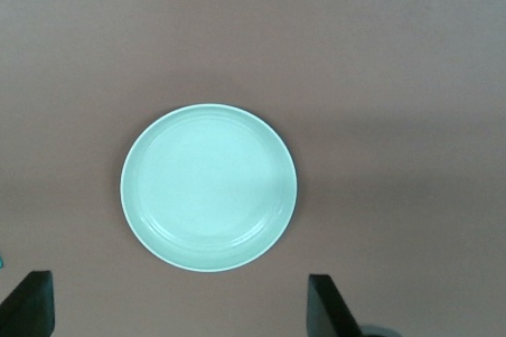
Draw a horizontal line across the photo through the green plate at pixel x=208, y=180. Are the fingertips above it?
No.
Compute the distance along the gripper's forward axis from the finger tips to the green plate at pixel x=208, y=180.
34.1 centimetres.
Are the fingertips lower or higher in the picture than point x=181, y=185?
Lower.
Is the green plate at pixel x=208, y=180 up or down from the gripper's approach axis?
Down.
